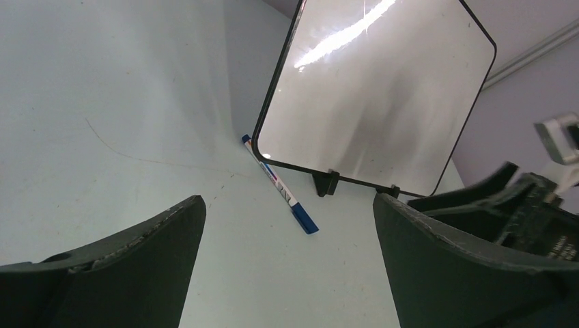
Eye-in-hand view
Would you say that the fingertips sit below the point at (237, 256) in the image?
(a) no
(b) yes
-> a
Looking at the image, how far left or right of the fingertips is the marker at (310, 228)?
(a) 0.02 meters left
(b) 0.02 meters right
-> b
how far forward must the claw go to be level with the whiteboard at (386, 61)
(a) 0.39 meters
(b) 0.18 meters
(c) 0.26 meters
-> c
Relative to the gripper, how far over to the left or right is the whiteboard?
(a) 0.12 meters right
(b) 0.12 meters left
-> a
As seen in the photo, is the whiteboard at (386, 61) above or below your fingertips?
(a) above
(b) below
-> a
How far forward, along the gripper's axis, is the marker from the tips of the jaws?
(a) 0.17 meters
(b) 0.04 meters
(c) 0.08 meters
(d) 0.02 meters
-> c
